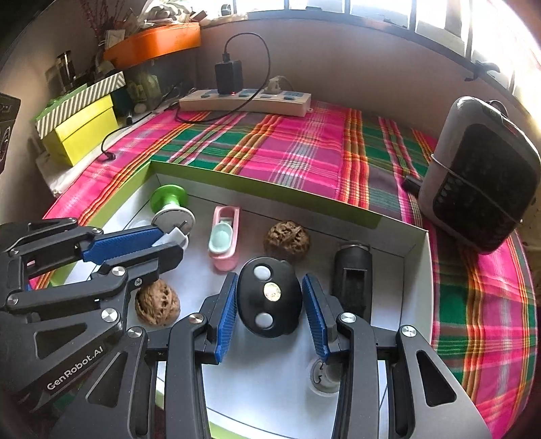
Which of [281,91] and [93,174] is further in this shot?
[281,91]

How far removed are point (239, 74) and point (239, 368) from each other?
1.413 feet

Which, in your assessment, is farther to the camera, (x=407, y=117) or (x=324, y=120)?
(x=407, y=117)

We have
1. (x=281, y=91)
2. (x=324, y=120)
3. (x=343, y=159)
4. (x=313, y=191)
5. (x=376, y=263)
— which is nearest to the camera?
(x=376, y=263)

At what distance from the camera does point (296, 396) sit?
0.086m

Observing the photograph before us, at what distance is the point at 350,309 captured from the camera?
0.325 feet

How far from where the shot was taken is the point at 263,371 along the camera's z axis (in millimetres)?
97

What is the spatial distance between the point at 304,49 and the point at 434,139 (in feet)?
1.110

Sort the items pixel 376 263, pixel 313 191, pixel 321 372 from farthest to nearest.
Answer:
pixel 313 191, pixel 376 263, pixel 321 372

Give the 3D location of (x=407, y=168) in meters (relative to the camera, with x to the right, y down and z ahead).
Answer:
(0.180, -0.075, 0.220)

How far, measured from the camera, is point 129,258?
91 millimetres

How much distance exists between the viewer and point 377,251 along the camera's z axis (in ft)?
0.468

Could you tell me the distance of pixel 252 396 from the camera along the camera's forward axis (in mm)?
87

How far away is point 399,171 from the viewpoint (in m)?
0.214

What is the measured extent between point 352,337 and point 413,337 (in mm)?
27

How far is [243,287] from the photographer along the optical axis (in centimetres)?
10.7

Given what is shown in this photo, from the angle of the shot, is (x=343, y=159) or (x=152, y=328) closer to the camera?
(x=152, y=328)

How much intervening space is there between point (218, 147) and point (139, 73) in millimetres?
379

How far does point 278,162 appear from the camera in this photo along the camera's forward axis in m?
0.216

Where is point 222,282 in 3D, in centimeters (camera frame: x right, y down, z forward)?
(-3.1, 3.7, 13.2)

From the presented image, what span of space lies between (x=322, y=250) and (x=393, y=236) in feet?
0.175

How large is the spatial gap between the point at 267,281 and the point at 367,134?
0.285m

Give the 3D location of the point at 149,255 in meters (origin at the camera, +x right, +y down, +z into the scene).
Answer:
(-0.066, 0.016, 0.101)
